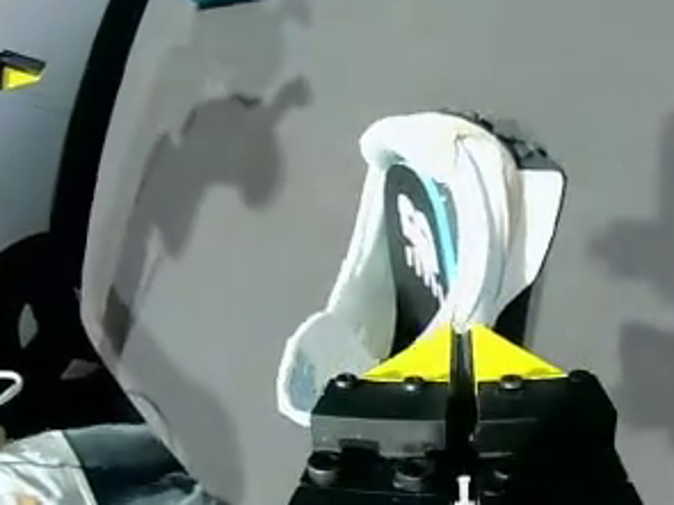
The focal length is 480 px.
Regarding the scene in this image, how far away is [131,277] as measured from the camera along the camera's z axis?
71.5 cm

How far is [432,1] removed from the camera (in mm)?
347

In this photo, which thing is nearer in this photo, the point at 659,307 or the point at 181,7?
the point at 659,307

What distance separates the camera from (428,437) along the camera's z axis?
0.247 feet

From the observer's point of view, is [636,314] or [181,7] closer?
[636,314]

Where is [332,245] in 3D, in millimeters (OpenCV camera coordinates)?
(-4, -6, 408)

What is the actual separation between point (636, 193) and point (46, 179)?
8.821ft

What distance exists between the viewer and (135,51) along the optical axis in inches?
32.27

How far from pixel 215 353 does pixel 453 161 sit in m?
0.401

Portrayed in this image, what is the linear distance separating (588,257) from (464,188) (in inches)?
4.03

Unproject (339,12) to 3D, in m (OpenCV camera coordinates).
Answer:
(-0.006, -0.225, 0.424)

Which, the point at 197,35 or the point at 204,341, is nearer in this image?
the point at 204,341

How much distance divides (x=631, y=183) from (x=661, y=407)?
13.7 centimetres

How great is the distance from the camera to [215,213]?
1.778 feet

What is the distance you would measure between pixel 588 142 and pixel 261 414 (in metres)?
0.390

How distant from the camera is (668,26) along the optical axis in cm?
21.9

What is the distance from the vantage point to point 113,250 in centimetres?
78.6

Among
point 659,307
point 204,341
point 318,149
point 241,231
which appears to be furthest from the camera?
point 204,341

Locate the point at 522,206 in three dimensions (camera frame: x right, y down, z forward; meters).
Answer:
(0.105, -0.025, 0.261)

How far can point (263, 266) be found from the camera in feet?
1.551

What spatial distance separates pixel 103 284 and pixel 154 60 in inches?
15.61

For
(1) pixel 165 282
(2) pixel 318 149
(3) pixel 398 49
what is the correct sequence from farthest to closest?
(1) pixel 165 282, (2) pixel 318 149, (3) pixel 398 49

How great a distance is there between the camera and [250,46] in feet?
1.723
